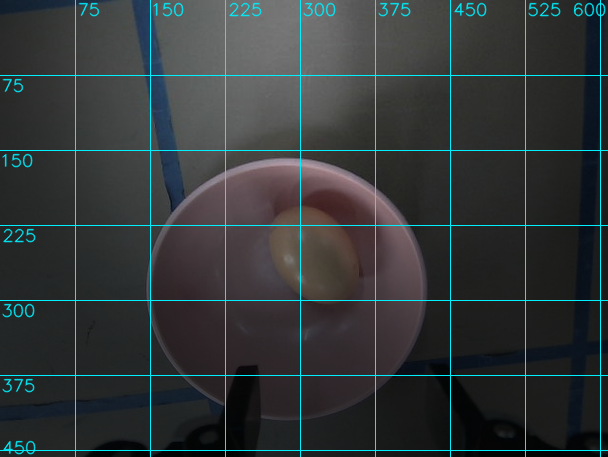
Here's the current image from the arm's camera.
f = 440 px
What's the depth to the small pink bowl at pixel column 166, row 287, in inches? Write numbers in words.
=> Nine inches.
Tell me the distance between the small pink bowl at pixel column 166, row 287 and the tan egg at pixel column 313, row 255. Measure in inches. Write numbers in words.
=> Three inches.
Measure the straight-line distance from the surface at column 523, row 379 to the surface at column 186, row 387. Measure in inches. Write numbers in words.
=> Nine inches.
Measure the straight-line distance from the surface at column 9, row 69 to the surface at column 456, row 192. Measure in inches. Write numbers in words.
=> Ten inches.
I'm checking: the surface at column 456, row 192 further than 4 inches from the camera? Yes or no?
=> Yes.
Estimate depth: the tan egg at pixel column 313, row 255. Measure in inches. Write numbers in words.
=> Nine inches.
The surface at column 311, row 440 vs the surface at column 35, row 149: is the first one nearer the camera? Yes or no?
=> No.
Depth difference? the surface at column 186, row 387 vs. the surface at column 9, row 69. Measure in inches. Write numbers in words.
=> Two inches.
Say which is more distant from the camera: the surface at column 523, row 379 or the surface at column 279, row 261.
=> The surface at column 523, row 379.
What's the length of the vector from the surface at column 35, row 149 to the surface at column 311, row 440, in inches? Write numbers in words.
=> Ten inches.
